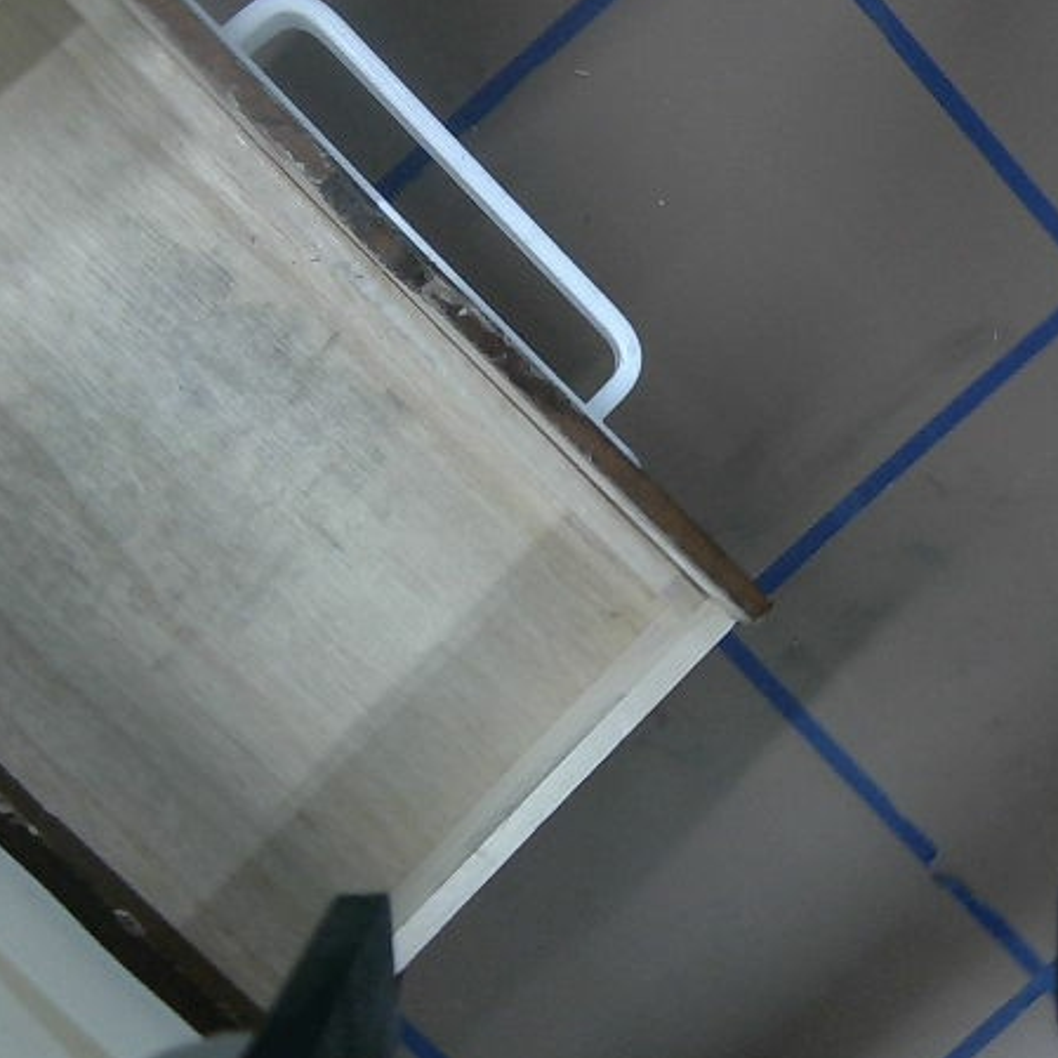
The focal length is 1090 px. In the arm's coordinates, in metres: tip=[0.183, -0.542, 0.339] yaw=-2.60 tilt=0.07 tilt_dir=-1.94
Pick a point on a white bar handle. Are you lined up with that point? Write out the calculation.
White bar handle: pixel (279, 12)
Where the gripper would land: (643, 654)
Error right in the image ≈ -0.111 m
Error up in the image ≈ 0.207 m
Image right, in the arm's axes = (cos(yaw), sin(yaw)) = (cos(-2.60), sin(-2.60)) = (-0.857, -0.516)
Image up, in the arm's axes = (-sin(yaw), cos(yaw)) = (0.516, -0.857)
Move = error right * image right + error up * image up = -0.111 * (-0.857, -0.516) + 0.207 * (0.516, -0.857) = (0.202, -0.120) m
New position = tip + move = (0.183, -0.542) + (0.202, -0.120) = (0.385, -0.662) m
Length of the move = sqrt(0.202^2 + (-0.120)^2) = 0.235 m
Lined up (within 0.02 m)? 0.235 >= 0.02, so no
